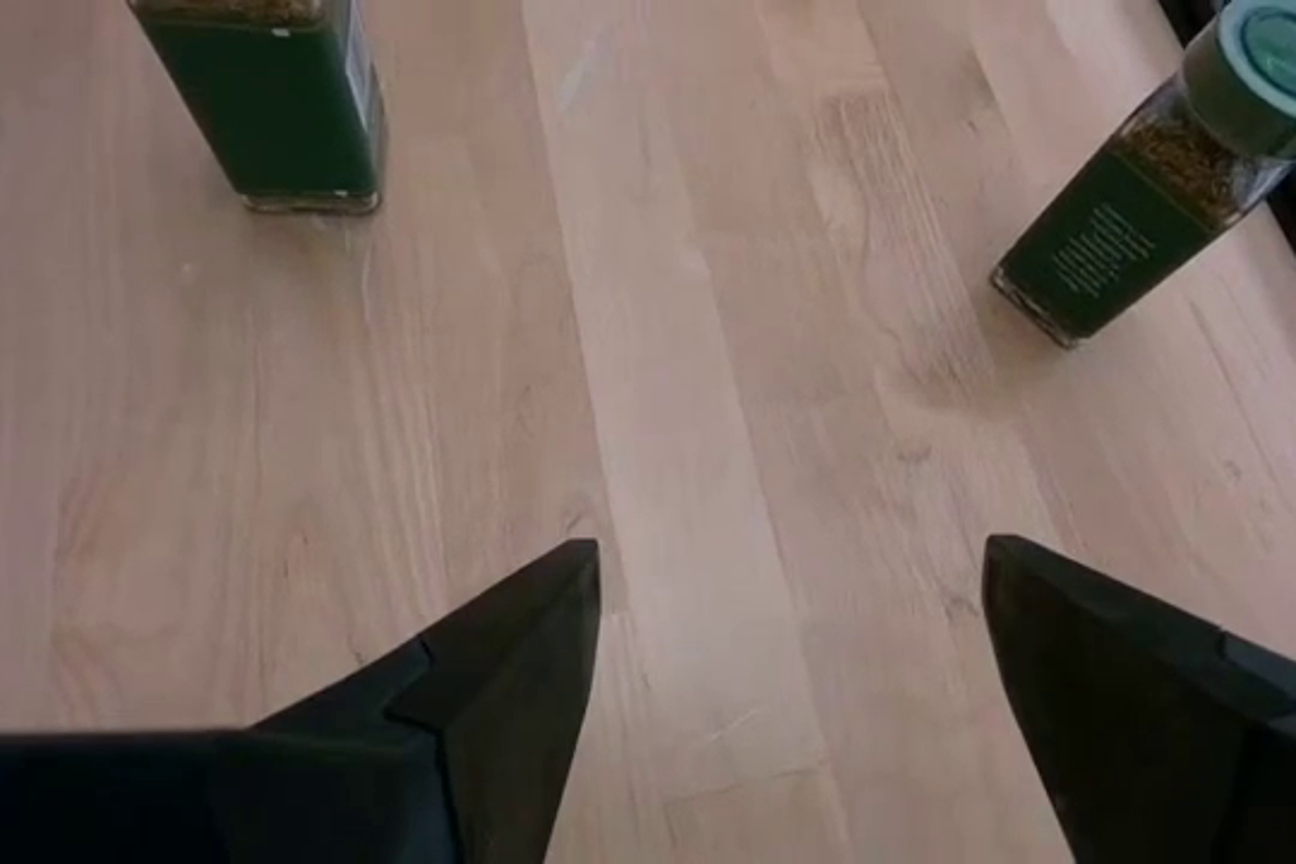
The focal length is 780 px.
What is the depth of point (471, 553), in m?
0.215
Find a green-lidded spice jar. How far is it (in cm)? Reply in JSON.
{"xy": [1268, 92], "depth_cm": 18.6}
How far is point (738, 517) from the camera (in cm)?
23.3
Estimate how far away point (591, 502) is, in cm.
22.7
